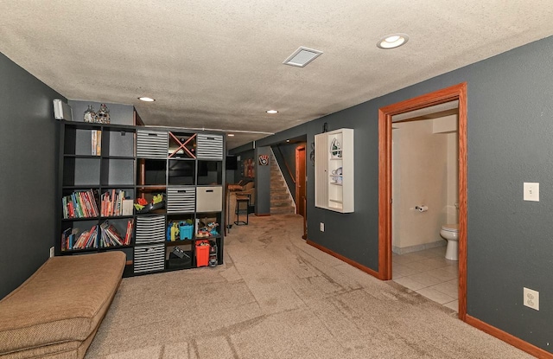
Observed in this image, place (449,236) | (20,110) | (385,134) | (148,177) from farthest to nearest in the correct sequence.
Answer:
(148,177), (449,236), (385,134), (20,110)

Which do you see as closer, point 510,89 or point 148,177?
point 510,89

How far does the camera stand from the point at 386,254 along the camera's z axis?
324cm

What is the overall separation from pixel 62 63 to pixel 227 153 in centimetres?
911

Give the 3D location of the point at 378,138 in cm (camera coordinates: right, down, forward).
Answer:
(126, -51, 331)

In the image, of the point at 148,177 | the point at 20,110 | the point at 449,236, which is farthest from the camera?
the point at 148,177

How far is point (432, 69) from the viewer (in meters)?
2.39

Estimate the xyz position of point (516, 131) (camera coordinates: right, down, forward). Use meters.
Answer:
(1.80, -0.36, 2.00)

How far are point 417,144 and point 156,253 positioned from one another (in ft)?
14.4

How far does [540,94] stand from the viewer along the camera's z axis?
186 cm

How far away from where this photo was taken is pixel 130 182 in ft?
12.3

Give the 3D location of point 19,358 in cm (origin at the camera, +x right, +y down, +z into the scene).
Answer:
(-152, 106, 157)

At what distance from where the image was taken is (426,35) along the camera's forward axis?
179 cm

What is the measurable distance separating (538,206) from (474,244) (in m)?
0.55

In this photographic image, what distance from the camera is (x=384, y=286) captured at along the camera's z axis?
3.04 metres

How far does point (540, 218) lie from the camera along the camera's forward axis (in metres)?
1.87

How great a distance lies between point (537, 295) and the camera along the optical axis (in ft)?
6.21

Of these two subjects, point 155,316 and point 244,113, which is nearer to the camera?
point 155,316

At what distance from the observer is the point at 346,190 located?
368 centimetres

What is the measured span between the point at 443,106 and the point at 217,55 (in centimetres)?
250

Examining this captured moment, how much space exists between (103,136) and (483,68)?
4237mm

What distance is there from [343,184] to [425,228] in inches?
80.1

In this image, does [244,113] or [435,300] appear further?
[244,113]
